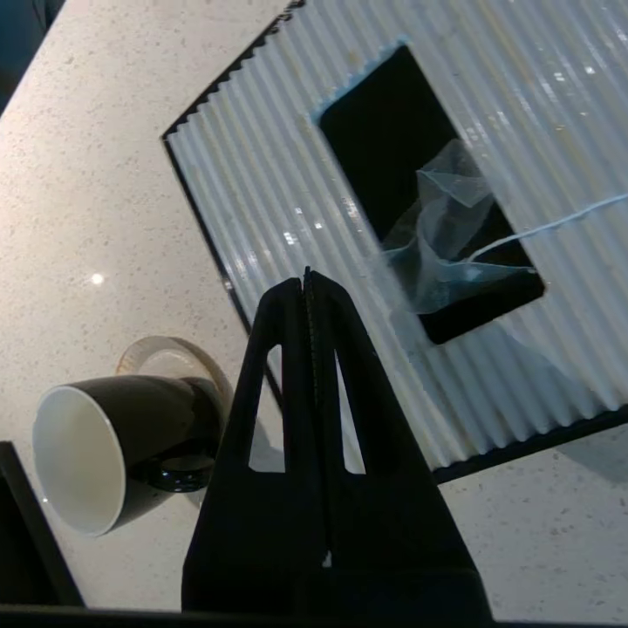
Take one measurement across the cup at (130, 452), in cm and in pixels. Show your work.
Physical size ≈ 8.0 cm
Edges: (117, 376), (142, 513)
Apparent size = √((142 − 117)² + (513 − 376)²) = 139 px
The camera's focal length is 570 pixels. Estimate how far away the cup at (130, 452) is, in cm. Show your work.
Distance from the camera = focal length × physical size ÷ apparent size = 570 × 8.0 ÷ 139 = 32.8 cm
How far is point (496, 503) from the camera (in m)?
0.273
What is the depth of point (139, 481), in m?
0.312
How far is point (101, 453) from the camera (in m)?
0.327
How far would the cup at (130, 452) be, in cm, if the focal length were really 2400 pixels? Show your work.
Distance from the camera = focal length × physical size ÷ apparent size = 2400 × 8.0 ÷ 139 = 138.1 cm
